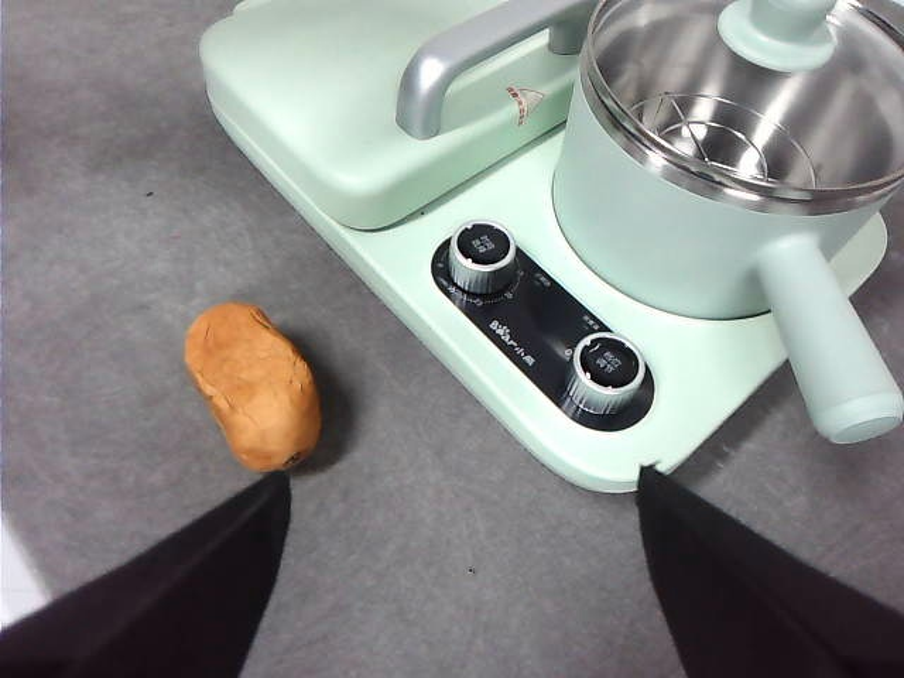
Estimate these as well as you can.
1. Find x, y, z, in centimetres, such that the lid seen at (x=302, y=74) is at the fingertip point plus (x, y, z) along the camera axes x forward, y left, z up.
[22.8, 8.9, 17.4]
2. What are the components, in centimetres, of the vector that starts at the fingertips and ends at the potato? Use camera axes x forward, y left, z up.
[18.1, 10.0, 0.9]
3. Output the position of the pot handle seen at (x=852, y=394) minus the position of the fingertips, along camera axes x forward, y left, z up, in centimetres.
[11.1, -14.1, 0.8]
